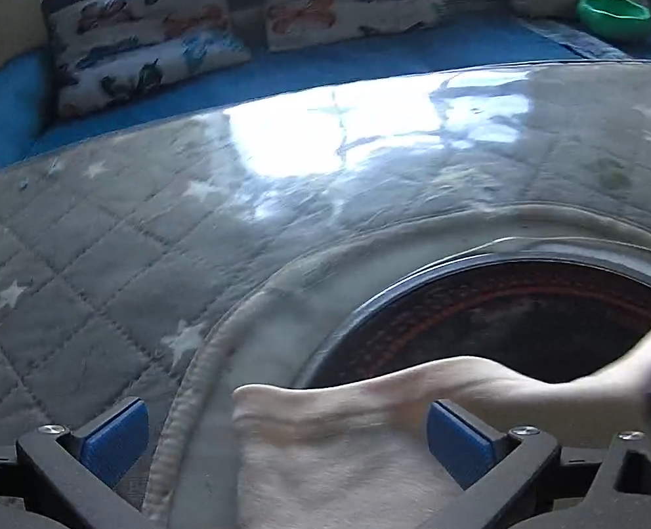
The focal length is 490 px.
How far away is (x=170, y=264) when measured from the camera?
0.814 ft

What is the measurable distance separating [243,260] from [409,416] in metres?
0.12

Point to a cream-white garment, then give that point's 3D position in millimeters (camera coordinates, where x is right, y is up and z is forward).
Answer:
(352,435), at (10, -60, 165)

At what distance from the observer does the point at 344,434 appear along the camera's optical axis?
16.5 centimetres

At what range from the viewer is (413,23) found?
1390 millimetres

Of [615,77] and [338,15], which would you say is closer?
[615,77]

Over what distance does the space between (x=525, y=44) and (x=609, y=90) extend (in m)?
1.09

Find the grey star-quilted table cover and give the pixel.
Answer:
[56, 271]

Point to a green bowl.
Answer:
(614,15)

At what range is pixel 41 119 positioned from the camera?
3.890 feet

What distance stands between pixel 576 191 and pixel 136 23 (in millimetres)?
1439

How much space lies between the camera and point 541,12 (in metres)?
1.41

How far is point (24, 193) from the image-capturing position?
33.3cm

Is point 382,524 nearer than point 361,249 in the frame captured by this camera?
Yes

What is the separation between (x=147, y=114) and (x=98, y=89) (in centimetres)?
22.3

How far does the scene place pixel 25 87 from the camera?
114.0 centimetres

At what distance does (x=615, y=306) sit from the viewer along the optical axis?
0.647ft

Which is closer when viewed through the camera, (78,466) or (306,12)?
(78,466)

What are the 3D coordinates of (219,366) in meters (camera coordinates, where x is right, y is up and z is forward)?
(-0.044, -0.043, 0.198)

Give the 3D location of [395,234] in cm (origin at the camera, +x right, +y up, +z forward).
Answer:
(3.5, 1.5, 24.6)
